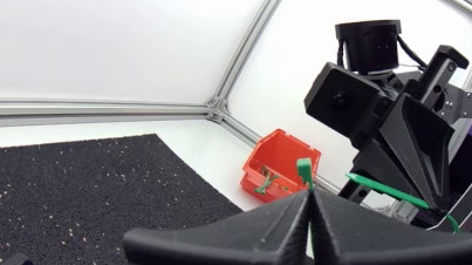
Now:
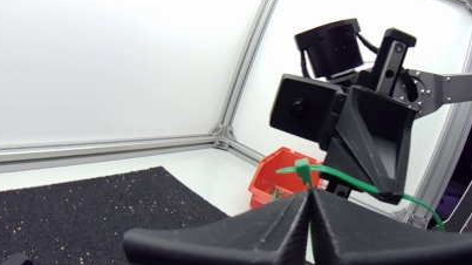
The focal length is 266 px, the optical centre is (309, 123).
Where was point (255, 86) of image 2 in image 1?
[258, 63]
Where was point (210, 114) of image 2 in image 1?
[207, 85]
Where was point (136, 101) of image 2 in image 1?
[137, 63]
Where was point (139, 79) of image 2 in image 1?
[144, 40]
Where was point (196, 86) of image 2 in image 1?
[199, 55]
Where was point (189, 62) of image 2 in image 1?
[196, 30]
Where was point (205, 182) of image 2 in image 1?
[197, 155]
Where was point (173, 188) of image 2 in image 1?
[167, 158]
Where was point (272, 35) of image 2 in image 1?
[282, 15]
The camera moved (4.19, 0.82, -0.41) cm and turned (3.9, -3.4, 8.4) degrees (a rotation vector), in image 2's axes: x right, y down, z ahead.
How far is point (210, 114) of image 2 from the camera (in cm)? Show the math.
Match in image 1: (207, 85)
Lens distortion: too large to triangulate
Depth ≈ 88.8 cm
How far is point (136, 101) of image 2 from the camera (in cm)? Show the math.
Match in image 1: (137, 63)
Lens distortion: too large to triangulate
Depth ≈ 57.7 cm
